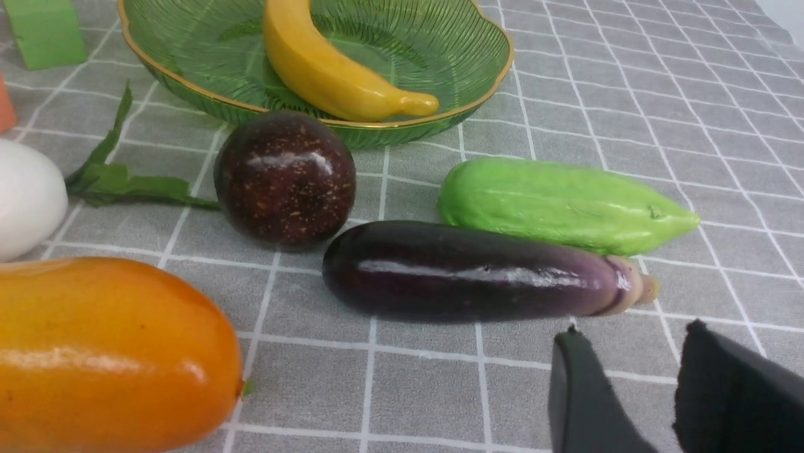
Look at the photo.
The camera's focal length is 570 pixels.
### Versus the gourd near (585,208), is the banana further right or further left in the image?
Left

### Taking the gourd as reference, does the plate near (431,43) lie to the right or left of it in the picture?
Left

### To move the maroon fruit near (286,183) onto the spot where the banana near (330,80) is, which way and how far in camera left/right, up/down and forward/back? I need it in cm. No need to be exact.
0 centimetres right, then 7 centimetres up, then 10 centimetres forward

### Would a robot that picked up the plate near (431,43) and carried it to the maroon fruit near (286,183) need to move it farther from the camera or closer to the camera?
Closer

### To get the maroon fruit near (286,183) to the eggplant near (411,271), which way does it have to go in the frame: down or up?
Down

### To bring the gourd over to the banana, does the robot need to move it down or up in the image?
Up

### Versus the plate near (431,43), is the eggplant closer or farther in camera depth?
Closer

